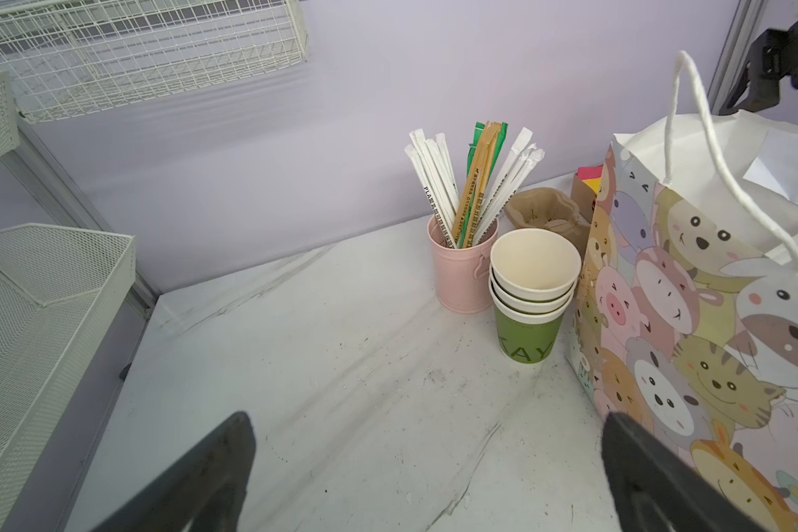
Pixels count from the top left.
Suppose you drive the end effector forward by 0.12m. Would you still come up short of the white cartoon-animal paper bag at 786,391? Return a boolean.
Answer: false
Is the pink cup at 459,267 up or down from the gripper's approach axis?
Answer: down
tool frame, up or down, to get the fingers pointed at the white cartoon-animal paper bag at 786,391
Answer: down
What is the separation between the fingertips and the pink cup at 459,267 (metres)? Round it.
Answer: 0.35m
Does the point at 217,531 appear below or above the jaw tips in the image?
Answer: below
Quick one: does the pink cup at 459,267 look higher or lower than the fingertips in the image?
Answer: higher
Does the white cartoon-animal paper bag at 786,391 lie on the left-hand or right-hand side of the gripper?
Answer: right
